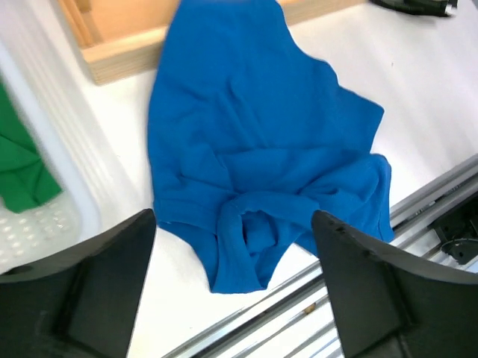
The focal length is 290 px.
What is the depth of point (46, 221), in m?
0.306
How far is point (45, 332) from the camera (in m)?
0.066
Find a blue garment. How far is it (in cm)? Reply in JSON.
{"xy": [259, 143], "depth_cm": 36.7}
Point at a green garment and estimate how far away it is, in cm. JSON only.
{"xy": [27, 184], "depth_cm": 28.2}
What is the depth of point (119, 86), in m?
0.355
